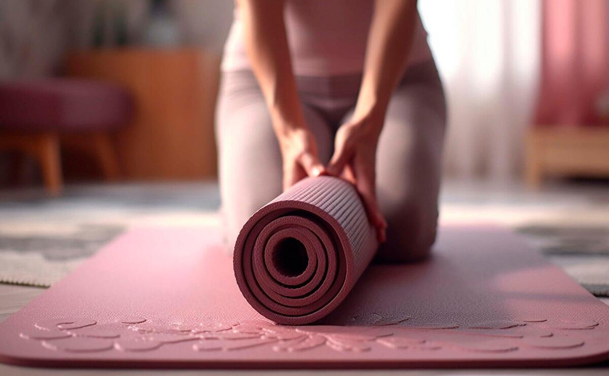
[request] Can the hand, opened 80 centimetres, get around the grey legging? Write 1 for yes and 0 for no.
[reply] 1
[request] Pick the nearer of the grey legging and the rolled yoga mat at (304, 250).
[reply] The rolled yoga mat.
